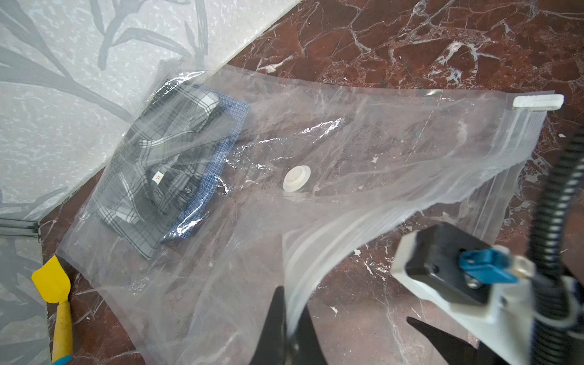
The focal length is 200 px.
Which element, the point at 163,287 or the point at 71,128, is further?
the point at 71,128

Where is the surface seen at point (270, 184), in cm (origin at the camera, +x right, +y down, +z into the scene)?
(-3.8, 0.7, 37.2)

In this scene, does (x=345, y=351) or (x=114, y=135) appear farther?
(x=114, y=135)

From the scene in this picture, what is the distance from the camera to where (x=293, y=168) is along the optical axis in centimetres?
36.8

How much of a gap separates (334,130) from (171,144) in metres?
0.315

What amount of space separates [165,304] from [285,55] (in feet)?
1.695

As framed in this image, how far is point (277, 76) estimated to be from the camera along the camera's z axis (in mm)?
437

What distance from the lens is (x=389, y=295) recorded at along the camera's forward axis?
0.913ft

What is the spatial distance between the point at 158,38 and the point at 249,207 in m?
0.377

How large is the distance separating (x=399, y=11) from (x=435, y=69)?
14.8cm

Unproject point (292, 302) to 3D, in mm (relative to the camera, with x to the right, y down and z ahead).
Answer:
(0, 46, 82)

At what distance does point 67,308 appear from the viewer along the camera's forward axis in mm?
404

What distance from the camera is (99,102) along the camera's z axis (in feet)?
1.435

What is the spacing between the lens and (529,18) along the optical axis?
0.334 m

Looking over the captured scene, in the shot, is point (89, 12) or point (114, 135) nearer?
point (89, 12)

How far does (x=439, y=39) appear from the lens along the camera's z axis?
0.364 m

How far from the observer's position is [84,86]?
0.405m
